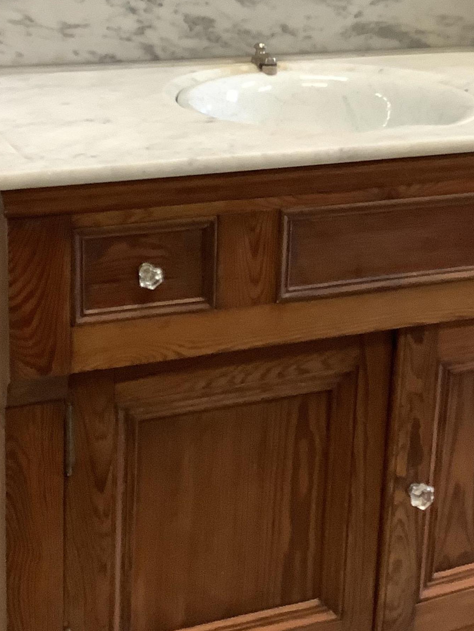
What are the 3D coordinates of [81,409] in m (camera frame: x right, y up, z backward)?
(-0.17, -0.10, -1.34)

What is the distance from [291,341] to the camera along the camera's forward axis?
1384 millimetres

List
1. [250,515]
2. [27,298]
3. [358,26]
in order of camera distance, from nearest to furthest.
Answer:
[27,298] < [250,515] < [358,26]

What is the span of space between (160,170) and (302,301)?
0.25 meters

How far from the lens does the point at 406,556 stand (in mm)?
1571

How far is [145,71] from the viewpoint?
168 centimetres

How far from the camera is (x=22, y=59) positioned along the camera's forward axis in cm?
168

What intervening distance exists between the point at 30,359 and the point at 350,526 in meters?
0.50

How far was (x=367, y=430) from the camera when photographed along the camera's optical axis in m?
1.49

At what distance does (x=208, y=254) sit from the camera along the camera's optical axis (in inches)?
51.2

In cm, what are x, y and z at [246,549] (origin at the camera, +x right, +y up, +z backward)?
(1, -28, -150)

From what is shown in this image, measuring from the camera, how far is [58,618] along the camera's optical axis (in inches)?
55.7

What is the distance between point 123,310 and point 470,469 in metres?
0.56

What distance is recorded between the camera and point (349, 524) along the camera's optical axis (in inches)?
60.3

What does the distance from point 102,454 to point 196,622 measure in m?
0.28

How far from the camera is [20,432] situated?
132cm

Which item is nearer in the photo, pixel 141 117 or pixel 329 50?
pixel 141 117

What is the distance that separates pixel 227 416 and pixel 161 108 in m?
0.38

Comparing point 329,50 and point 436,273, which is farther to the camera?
point 329,50

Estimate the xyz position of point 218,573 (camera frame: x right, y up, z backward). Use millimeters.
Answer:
(-21, -310, -1499)

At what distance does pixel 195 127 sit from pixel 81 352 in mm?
285

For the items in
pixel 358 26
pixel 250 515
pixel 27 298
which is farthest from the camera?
pixel 358 26
